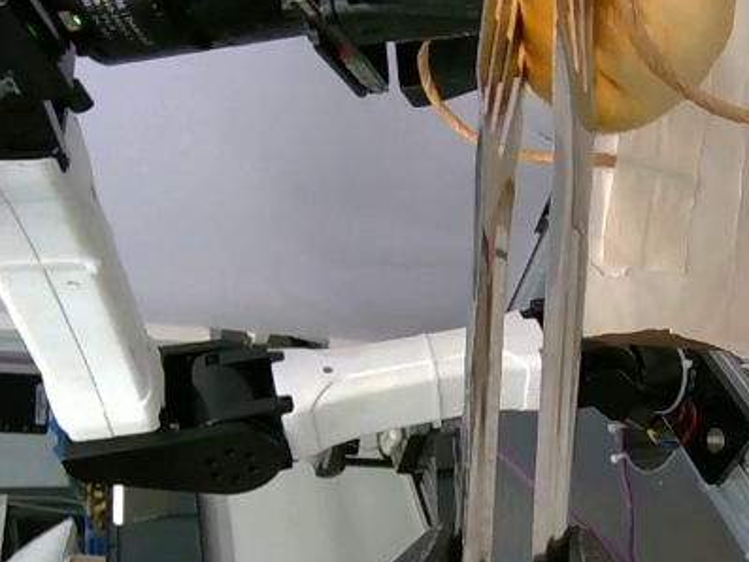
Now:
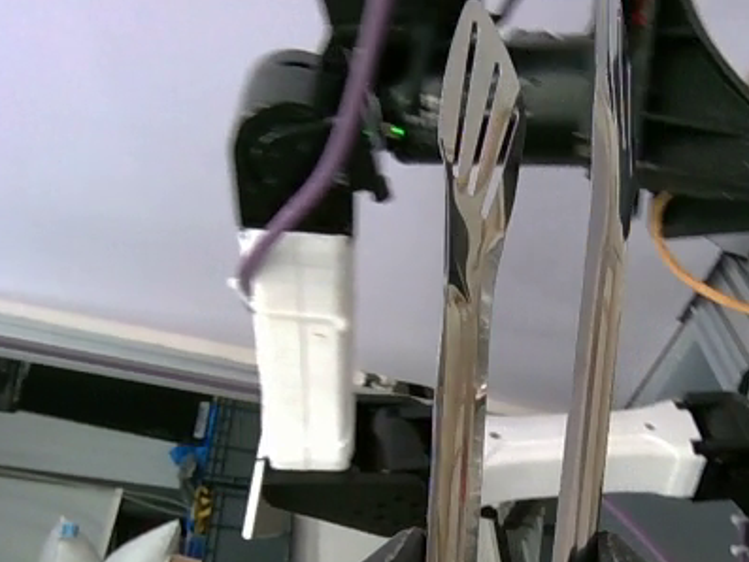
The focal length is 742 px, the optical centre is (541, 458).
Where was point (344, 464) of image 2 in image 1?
[153, 424]
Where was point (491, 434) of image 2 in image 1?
[324, 369]
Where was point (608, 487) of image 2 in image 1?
[463, 410]
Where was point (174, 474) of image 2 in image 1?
[61, 471]
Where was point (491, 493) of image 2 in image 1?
[332, 430]
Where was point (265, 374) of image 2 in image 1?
[27, 337]
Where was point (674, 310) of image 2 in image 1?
[529, 221]
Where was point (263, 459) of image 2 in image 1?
[59, 432]
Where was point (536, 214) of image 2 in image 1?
[360, 130]
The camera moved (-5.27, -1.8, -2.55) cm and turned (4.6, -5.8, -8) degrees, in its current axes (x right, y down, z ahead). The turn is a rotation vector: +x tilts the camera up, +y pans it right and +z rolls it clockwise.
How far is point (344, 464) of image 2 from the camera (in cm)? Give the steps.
Same point in image 1: (153, 424)
Lens distortion: small
With the camera's turn undone = (153, 424) rotated by (-4.6, 5.8, 8) degrees = (249, 438)
Disparity in x = 249 - 344 = -95 px
Pixels from centre = 249 - 541 = -292 px
Depth = (focal length · move right - pixels from centre · move ahead) / disparity = (742 · (-5.27) - (-292) · (-2.55)) / (-95) = (-3910.34 - 744.6) / (-95) = -4654.94 / (-95) = 49.0 cm
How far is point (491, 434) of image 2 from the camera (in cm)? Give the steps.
Same point in image 1: (324, 369)
Lens distortion: small
With the camera's turn undone = (324, 369) rotated by (-4.6, 5.8, 8) degrees = (414, 407)
Disparity in x = 414 - 491 = -77 px
Pixels from centre = 414 - 541 = -127 px
Depth = (focal length · move right - pixels from centre · move ahead) / disparity = (742 · (-5.27) - (-127) · (-2.55)) / (-77) = (-3910.34 - 323.85) / (-77) = -4234.19 / (-77) = 55.0 cm
